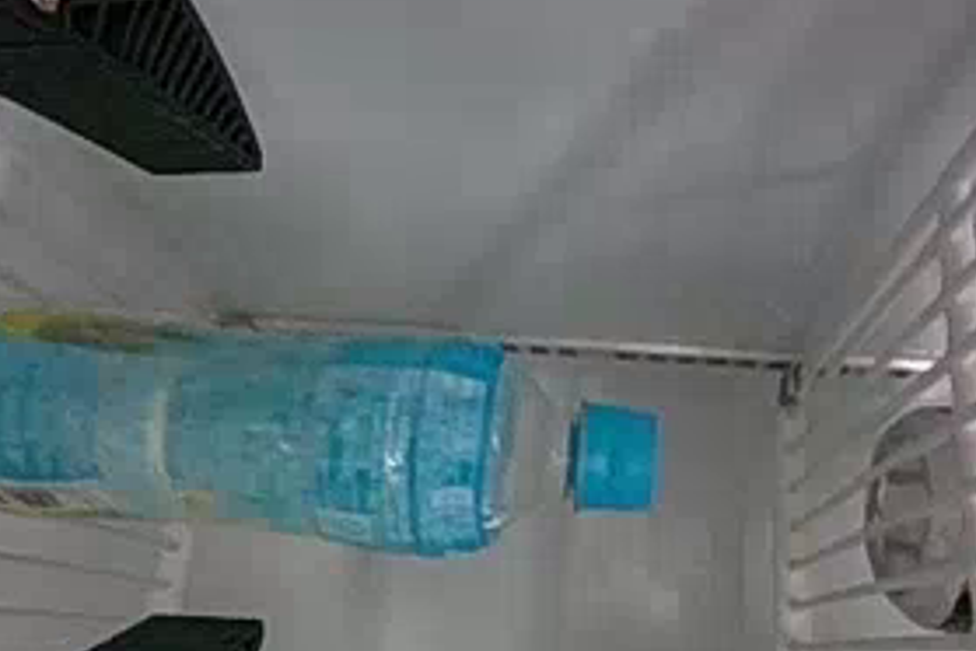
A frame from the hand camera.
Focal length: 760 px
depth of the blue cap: 21.0 cm
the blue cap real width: 2.2 cm
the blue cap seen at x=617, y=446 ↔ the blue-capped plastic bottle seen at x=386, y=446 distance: 6.2 cm
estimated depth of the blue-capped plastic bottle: 19.7 cm
